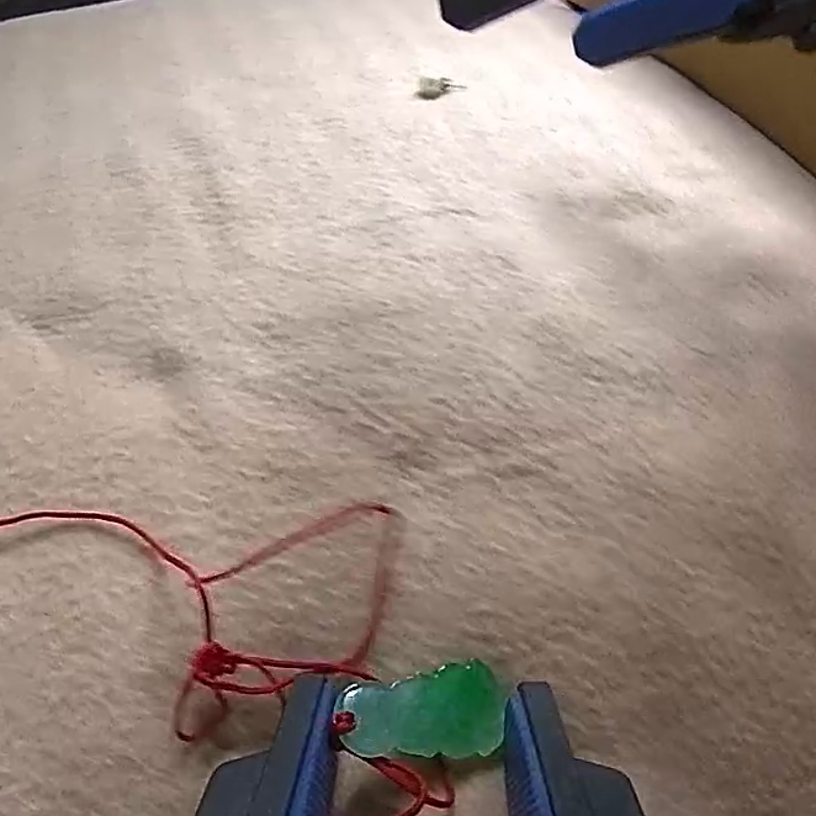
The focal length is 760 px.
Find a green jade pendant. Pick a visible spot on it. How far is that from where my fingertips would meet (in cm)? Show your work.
Where the fingertips would meet: at (412, 707), depth ~ 13.1 cm
Green jade pendant: at (435, 713), depth ~ 11.7 cm
Forward = object depth - fingertip depth = 11.7 - 13.1 = -1.4 cm
Right of the fingertips ~ 0.4 cm
Down from the fingertips ~ -0.3 cm
Total distance = sqrt(forward**2 + right**2 + down**2) = sqrt((-1.4)**2 + 0.4**2 + (-0.3)**2) = 1.5 cm
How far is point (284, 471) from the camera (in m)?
0.147
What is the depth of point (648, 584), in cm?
14.1
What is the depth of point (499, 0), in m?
0.151
